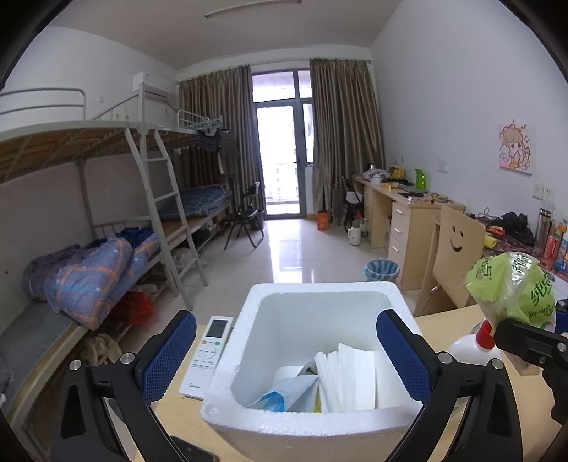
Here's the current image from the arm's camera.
Prompt: How far away from the viewer does the blue-white packet at (284, 395) sit?
[A] 0.15 meters [B] 0.21 meters
Response: A

Prompt: Can you measure the blue-white packet at (284, 395) to the point at (137, 134)?
[A] 1.04 meters [B] 0.58 meters [C] 3.41 meters [D] 1.89 meters
Response: D

Prompt: Compared with the point at (137, 134), is the white remote control at (208, 355) closer to the camera?
[A] Yes [B] No
Response: A

Prompt: Looking at this photo, what's the depth of the point at (224, 125)?
[A] 1.60 meters [B] 5.84 meters [C] 11.16 meters [D] 3.05 meters
Response: D

Prompt: Please determine how far apart the white remote control at (208, 355) and the foam box at (312, 423) are.
[A] 0.27 meters [B] 0.06 meters [C] 0.13 meters
Response: A

Prompt: What is the distance between the camera and the point at (395, 89)?
[A] 0.94 meters [B] 2.06 meters
Response: B

Prompt: In terms of depth, which comes first from the camera: the point at (236, 159) or the foam box at (312, 423)?
[A] the point at (236, 159) [B] the foam box at (312, 423)
Response: B

